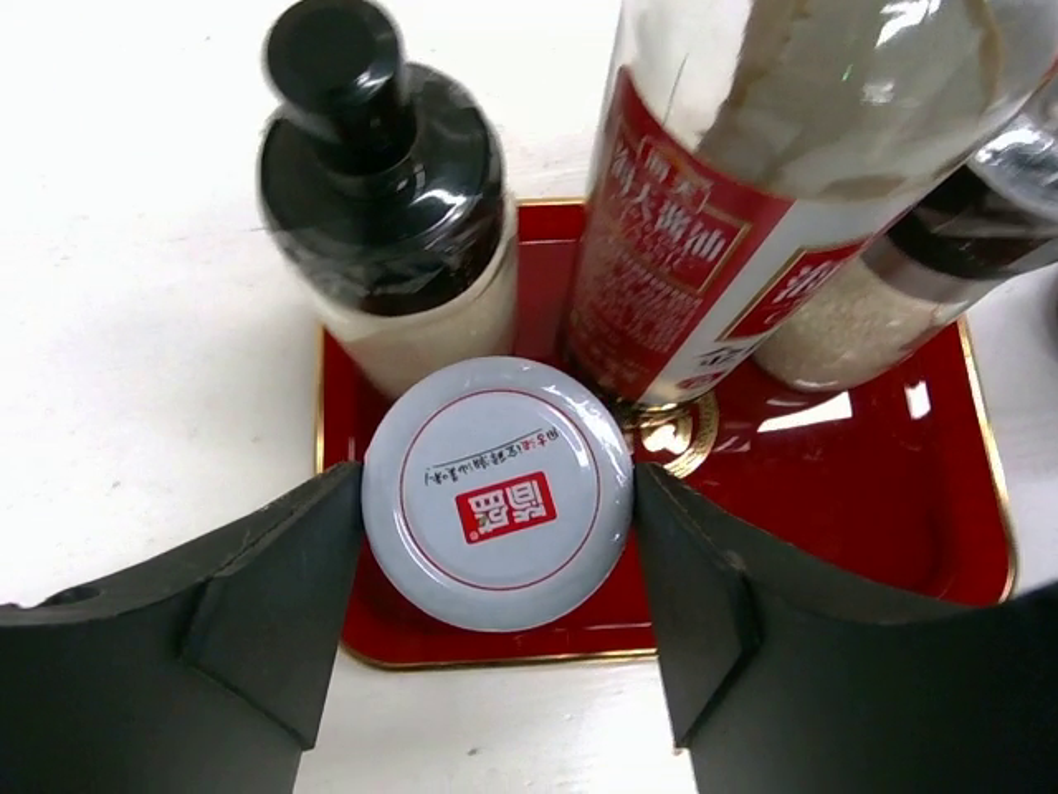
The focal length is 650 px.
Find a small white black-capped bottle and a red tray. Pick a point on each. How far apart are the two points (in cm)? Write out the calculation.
Small white black-capped bottle: at (387, 205), depth ≈ 13.9 cm
Red tray: at (876, 475), depth ≈ 24.1 cm
Gap in the image plane ≈ 17.8 cm
Depth gap = 24.1 − 13.9 = 10.2 cm
Straight-line distance = √(gap in the image plane² + depth gap²) = √(17.8² + 10.2²) = 20.5 cm
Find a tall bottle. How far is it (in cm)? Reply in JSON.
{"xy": [772, 128], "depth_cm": 8.9}
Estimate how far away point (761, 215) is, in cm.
10.4
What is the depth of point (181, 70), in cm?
28.3
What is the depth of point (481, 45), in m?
0.288
